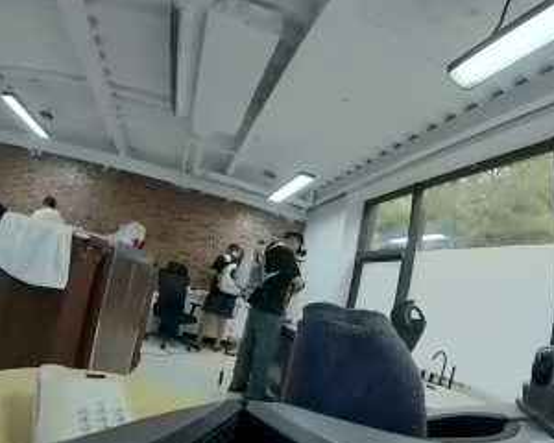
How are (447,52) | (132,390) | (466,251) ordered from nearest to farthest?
(132,390)
(447,52)
(466,251)

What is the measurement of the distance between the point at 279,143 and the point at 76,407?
140.53 inches

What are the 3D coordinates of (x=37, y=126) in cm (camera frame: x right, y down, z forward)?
(-322.5, -147.3, 302.8)

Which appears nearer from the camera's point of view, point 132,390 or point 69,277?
point 132,390

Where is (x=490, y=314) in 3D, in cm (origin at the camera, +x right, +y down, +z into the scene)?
(190.9, 74.0, 210.4)

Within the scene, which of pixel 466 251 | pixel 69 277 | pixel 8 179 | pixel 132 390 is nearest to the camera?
pixel 132 390

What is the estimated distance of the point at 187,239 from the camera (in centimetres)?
434.0

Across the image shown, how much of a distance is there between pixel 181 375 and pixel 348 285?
8.106 ft

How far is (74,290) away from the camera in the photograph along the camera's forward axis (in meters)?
0.88

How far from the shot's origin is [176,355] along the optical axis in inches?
111.10

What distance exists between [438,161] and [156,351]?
3.70 meters

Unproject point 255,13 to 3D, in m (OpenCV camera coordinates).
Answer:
(-0.102, -1.385, 1.683)

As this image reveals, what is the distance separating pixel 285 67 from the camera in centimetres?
215.8

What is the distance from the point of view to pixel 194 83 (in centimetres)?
237.6

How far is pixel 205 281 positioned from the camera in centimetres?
428.7

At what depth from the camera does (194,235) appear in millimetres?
4403

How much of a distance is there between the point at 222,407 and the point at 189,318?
3.77 metres

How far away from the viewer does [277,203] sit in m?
5.04

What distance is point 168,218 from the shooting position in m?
4.31

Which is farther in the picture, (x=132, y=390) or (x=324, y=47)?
(x=324, y=47)

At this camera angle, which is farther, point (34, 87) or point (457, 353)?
point (34, 87)

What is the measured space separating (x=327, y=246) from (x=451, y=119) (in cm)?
237.4

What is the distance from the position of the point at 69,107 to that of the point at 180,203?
2227 millimetres
